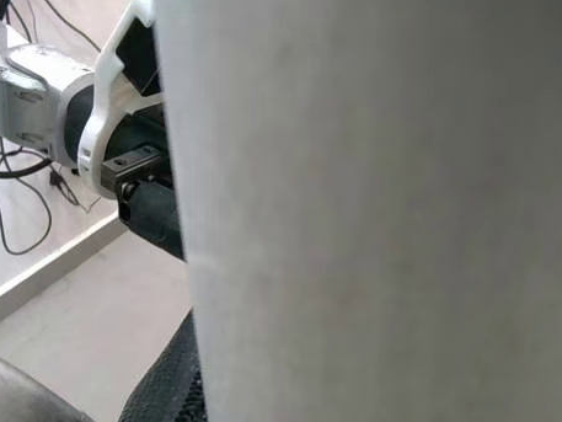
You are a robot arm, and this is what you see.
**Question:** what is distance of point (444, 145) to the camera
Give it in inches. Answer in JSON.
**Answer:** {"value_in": 1.7}

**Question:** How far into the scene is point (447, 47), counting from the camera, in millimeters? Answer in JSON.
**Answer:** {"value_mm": 40}

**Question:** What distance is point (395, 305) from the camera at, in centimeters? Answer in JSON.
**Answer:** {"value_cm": 4.8}

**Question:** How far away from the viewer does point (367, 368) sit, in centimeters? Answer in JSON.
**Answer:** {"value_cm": 5.2}

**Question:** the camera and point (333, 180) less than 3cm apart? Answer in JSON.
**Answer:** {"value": false}

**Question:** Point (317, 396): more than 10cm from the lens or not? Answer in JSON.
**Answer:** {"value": false}

